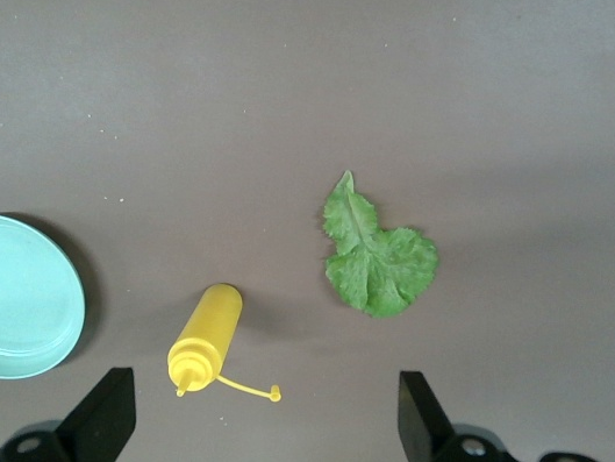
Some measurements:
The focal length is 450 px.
Q1. Could you estimate how far point x=156, y=160 is from the camera?
A1. 48.4 cm

Q2. Give me the range from the camera to point x=338, y=83.
A2. 46.6 cm

Q3. how far away is point x=412, y=90 from point x=526, y=185
A3. 16.6 cm

Q4. Judging from the image, how far is point x=403, y=308 from point x=156, y=160?
A4. 32.3 cm

Q5. At what distance from the camera does point x=526, y=185 appear?
A5. 49.6 cm

